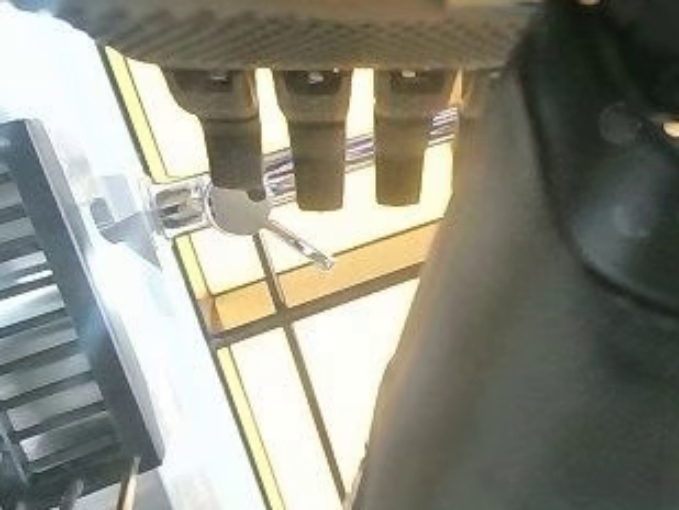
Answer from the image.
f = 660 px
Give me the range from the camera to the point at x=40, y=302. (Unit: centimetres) The point at x=40, y=302 sits about 38.0 centimetres away.
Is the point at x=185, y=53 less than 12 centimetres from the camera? yes
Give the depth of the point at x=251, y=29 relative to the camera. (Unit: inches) 2.9 inches.
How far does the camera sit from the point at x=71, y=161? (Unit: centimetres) Close to 37.2 centimetres.
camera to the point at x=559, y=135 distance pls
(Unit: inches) Depth: 1.8 inches.
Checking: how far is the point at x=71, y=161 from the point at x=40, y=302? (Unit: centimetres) Roughly 7.8 centimetres.
